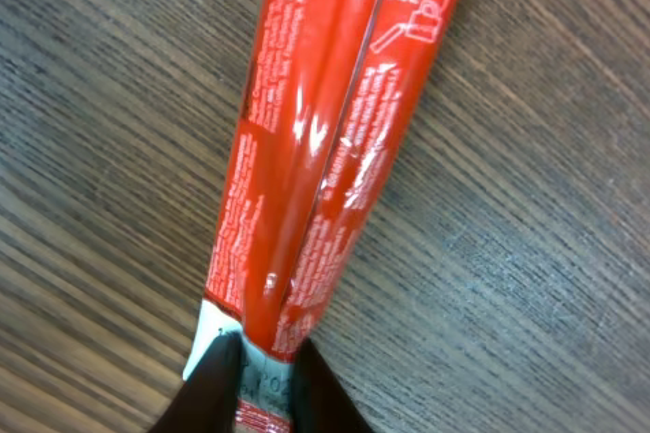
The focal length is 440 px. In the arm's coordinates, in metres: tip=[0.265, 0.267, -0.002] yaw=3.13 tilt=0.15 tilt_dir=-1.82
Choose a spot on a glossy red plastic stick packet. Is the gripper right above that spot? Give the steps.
Glossy red plastic stick packet: pixel (357, 6)
Going straight down, the gripper lands at: (262, 356)
Error right in the image ≈ 0.014 m
Error up in the image ≈ 0.068 m
Image right, in the arm's axes = (cos(yaw), sin(yaw)) = (cos(3.13), sin(3.13)) = (-1.000, 0.012)
Image up, in the arm's axes = (-sin(yaw), cos(yaw)) = (-0.012, -1.000)
Move = error right × image right + error up × image up = 0.014 × (-1.000, 0.012) + 0.068 × (-0.012, -1.000) = (-0.015, -0.068) m
Target = tip + move = (0.265, 0.267) + (-0.015, -0.068) = (0.250, 0.199) m
Length of the move = √((-0.015)² + (-0.068)²) = 0.070 m
Lined up (within 0.02 m)? 0.070 ≥ 0.02, so no
